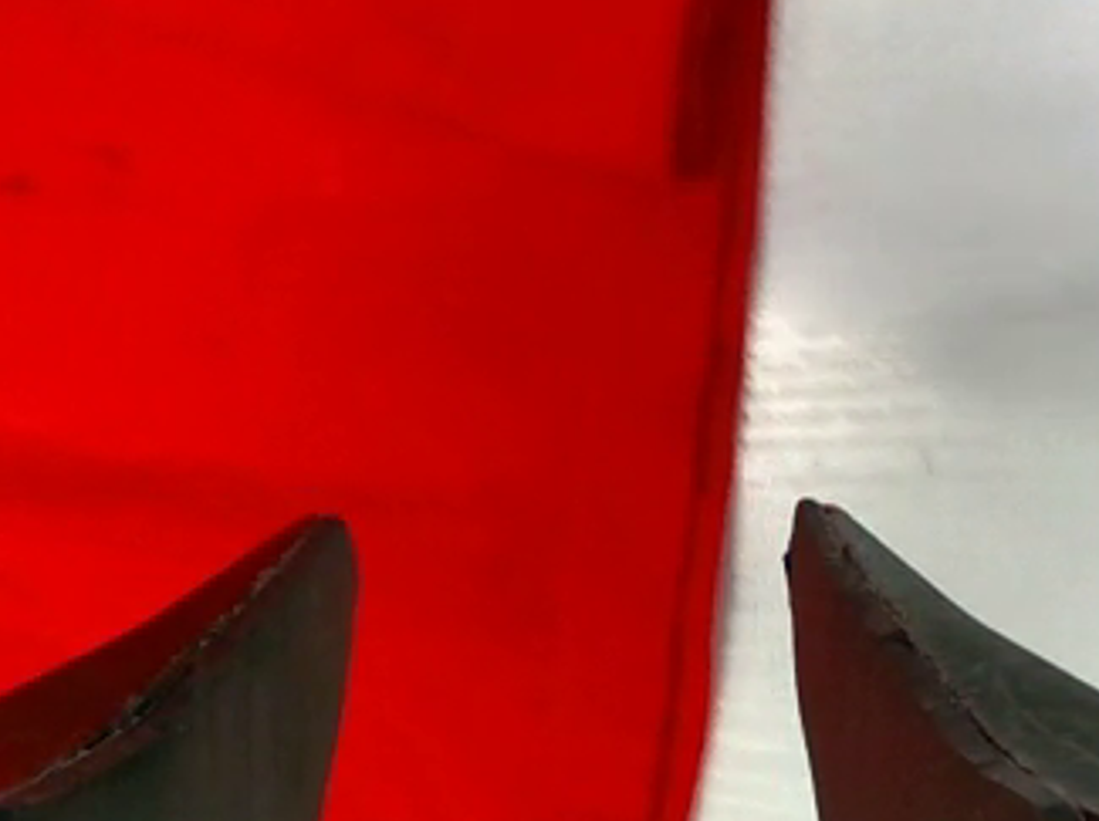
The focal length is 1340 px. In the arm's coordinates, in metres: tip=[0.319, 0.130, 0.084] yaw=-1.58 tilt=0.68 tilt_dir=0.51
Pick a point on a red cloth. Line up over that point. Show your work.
Red cloth: pixel (147, 18)
Going straight down, the gripper lands at: (716, 400)
Gap right in the picture ≈ -0.092 m
Gap up in the picture ≈ 0.054 m
Picture right, in the arm's axes = (cos(yaw), sin(yaw)) = (cos(-1.58), sin(-1.58)) = (-0.009, -1.000)
Picture up, in the arm's axes = (-sin(yaw), cos(yaw)) = (1.000, -0.009)
Move = gap right × picture right + gap up × picture up = -0.092 × (-0.009, -1.000) + 0.054 × (1.000, -0.009) = (0.055, 0.092) m
Goal = tip + move = (0.319, 0.130) + (0.055, 0.092) = (0.374, 0.222) m
Length of the move = √(0.055² + 0.092²) = 0.107 m
Lined up already (within 0.02 m)? 0.107 ≥ 0.02, so no
